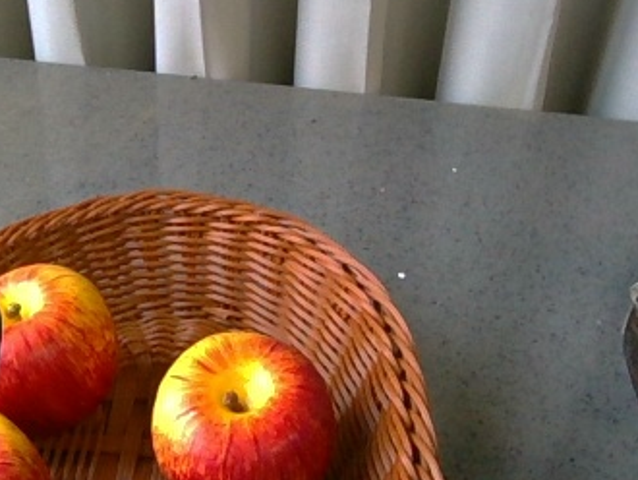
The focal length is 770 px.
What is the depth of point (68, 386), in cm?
32.1
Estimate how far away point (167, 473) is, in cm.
29.2
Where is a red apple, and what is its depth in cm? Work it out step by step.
Position in the image: (242, 422)
Endpoints: (159, 386), (325, 469)
Span in the image = √((325 - 159)² + (469 - 386)²) = 186 px
Actual span ≈ 7.0 cm
Depth = focal length × actual span / span in the image = 770 × 7.0 / 186 = 29.0 cm
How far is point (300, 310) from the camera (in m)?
0.388
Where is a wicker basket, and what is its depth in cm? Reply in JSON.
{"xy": [186, 266], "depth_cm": 41.9}
